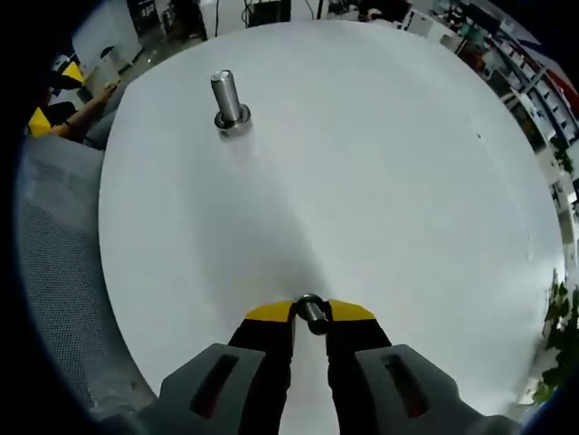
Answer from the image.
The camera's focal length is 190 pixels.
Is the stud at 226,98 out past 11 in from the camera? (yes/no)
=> No
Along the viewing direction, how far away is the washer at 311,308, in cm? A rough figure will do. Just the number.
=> 12
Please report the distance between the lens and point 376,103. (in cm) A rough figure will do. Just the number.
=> 20
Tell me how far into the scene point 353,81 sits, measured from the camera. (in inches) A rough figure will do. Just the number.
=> 8
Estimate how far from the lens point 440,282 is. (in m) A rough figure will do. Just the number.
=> 0.14
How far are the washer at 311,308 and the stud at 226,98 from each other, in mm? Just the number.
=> 176
